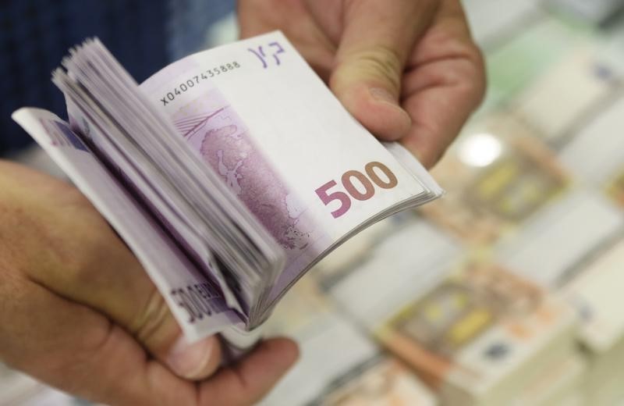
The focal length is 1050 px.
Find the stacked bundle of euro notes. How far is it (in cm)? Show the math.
Position in the image: (222, 172)
Edge pixels: (16, 113), (434, 197)
Size in pixels = √((434 - 16)² + (197 - 113)²) = 426 px
Physical size ≈ 14.5 cm
Depth = focal length · physical size / size in pixels = 1050 · 14.5 / 426 = 35.7 cm
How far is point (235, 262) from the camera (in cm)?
31.9
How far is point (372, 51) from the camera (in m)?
0.424
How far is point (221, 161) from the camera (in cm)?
37.3
